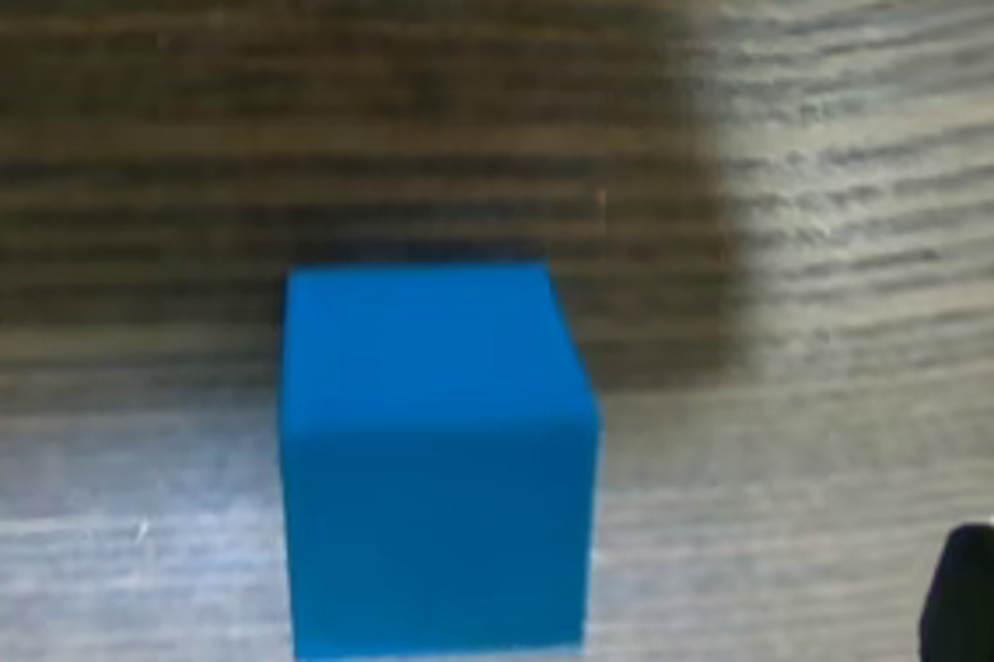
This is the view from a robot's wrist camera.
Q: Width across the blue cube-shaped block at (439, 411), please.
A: 2.5 cm
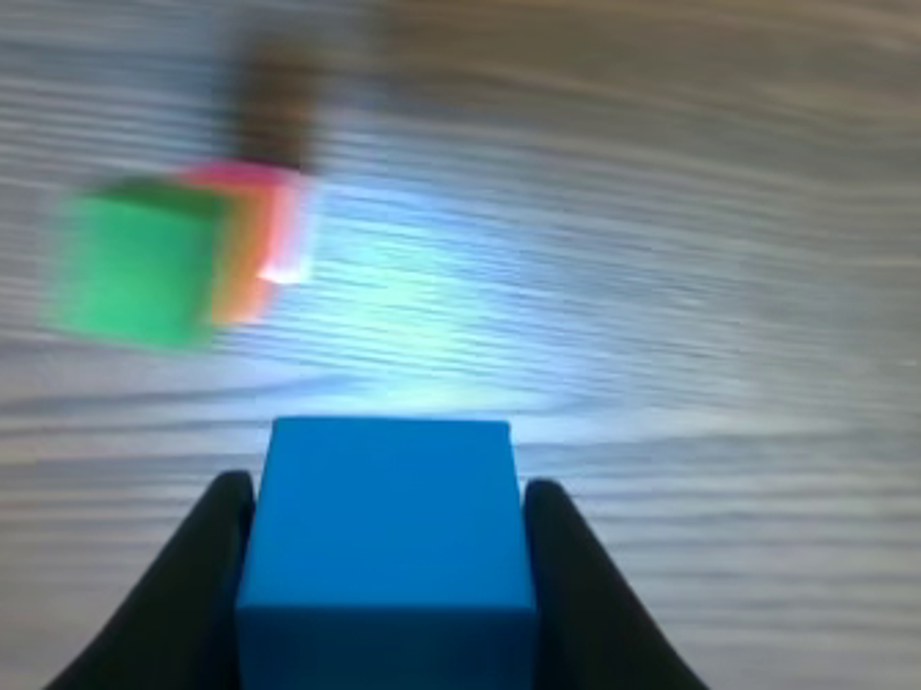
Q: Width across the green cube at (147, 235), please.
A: 2.8 cm
